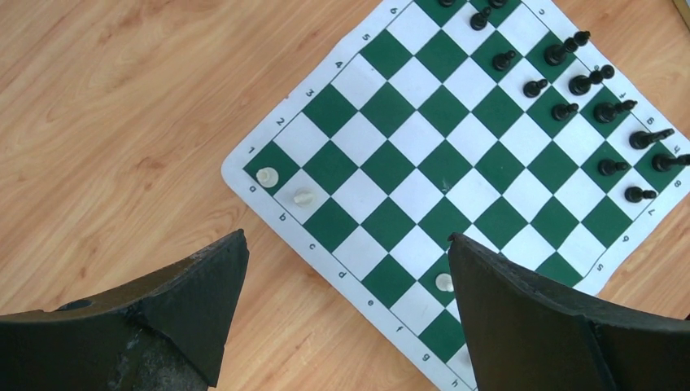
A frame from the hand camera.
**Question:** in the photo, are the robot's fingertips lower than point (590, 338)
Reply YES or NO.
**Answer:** NO

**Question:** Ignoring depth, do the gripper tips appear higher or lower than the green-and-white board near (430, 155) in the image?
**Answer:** lower

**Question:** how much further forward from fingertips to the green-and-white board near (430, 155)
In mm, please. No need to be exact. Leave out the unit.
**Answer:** 156

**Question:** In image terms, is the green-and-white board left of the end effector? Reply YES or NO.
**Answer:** NO

